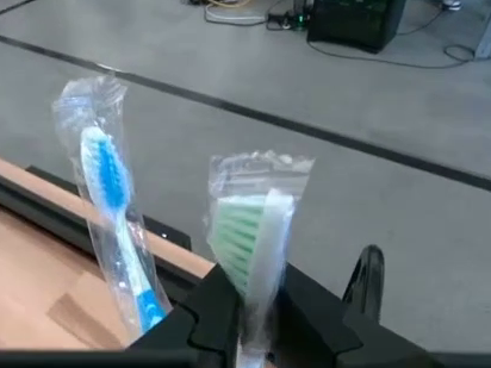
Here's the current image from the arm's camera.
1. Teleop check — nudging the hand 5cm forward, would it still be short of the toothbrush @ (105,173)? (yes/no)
no
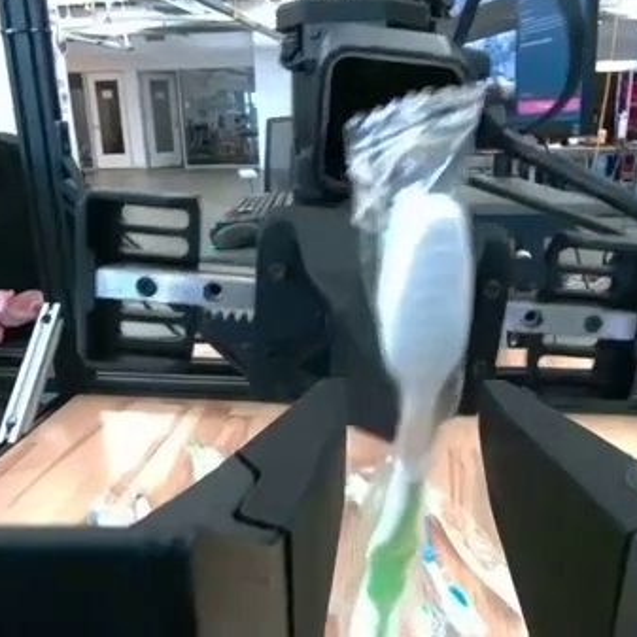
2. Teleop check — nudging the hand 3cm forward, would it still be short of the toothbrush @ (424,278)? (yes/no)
no
